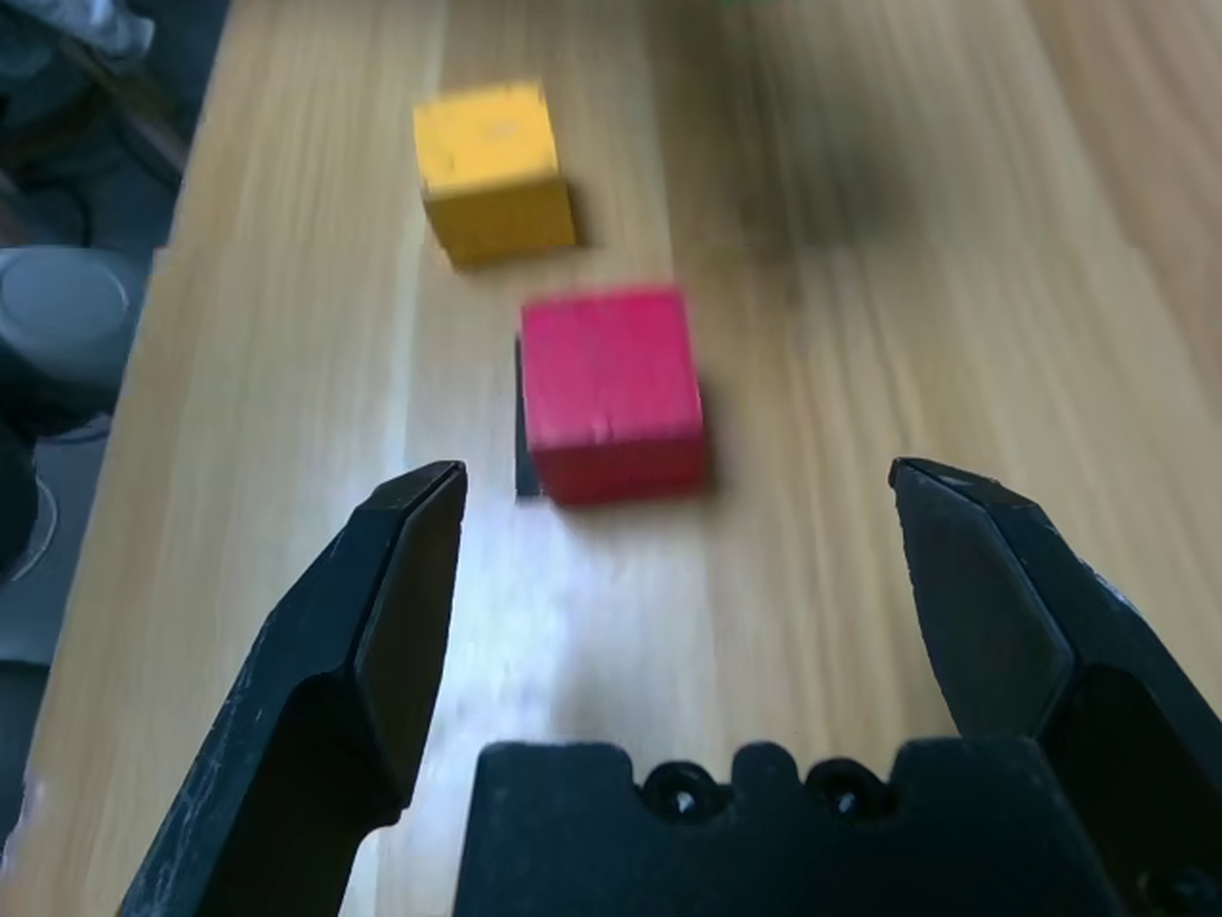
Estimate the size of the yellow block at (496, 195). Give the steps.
True size ≈ 4.7 cm
Edges: (475, 92), (508, 255)
Size in pixels = sqrt((508 - 475)^2 + (255 - 92)^2) = 166 px
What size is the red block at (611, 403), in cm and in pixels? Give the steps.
True size ≈ 5.1 cm
Edges: (600, 294), (622, 497)
Size in pixels = sqrt((622 - 600)^2 + (497 - 294)^2) = 204 px
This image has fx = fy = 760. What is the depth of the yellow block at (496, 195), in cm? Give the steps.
Depth = focal length * true size / size in pixels = 760 * 4.7 / 166 = 21.5 cm
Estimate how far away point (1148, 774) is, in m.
0.07
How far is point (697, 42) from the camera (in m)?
0.28
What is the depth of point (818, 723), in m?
0.17
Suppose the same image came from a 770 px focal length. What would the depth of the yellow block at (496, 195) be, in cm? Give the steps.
Depth = focal length * true size / size in pixels = 770 * 4.7 / 166 = 21.8 cm
